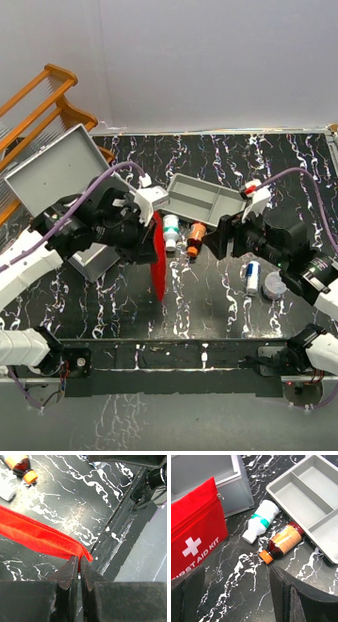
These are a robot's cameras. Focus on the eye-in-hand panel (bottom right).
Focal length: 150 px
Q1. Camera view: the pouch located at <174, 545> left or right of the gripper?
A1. left

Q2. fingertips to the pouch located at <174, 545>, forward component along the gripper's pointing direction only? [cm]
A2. 6.7

